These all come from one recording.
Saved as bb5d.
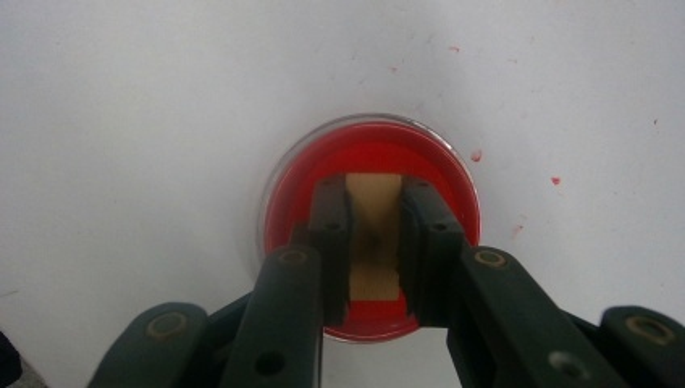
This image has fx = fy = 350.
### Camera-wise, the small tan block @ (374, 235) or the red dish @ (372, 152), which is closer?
The small tan block.

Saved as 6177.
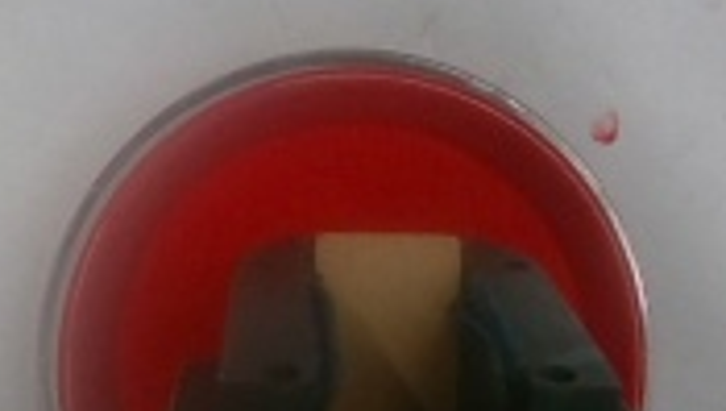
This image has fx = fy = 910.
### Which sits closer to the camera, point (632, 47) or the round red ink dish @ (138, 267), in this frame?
The round red ink dish @ (138, 267).

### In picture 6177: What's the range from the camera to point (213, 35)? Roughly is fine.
Around 13cm.

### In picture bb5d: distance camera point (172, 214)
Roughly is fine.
Around 12cm.

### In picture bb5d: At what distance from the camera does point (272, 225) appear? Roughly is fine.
Around 12cm.

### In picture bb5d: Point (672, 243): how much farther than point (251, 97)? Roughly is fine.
Around 5cm.

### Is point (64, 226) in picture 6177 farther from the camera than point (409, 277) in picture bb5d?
Yes.

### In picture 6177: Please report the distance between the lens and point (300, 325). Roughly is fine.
Around 8cm.

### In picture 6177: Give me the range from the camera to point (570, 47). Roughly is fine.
Around 14cm.

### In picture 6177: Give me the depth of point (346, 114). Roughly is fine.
Around 12cm.

